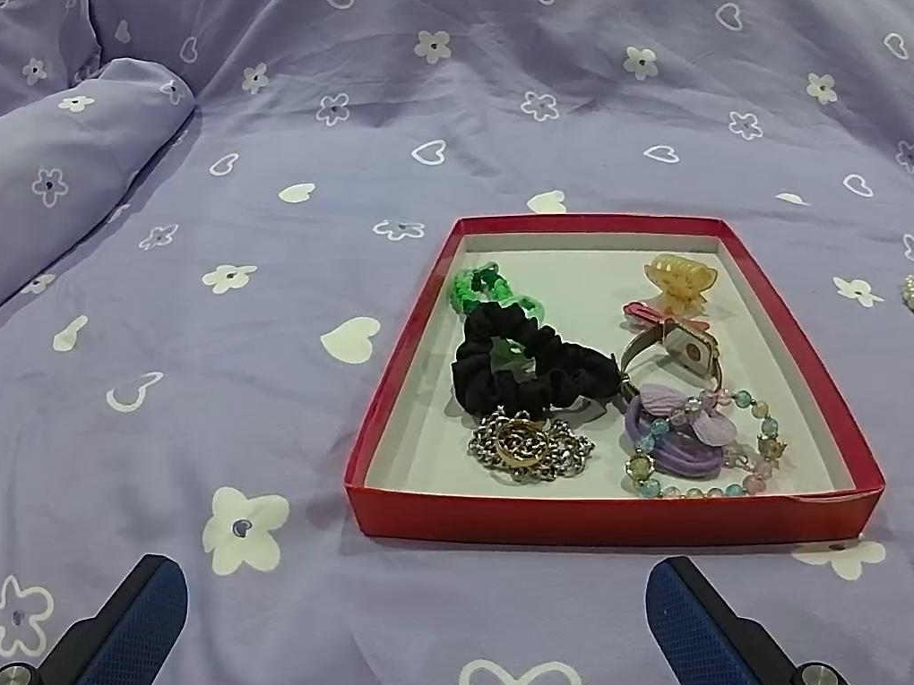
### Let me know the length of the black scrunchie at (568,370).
about 0.075 m

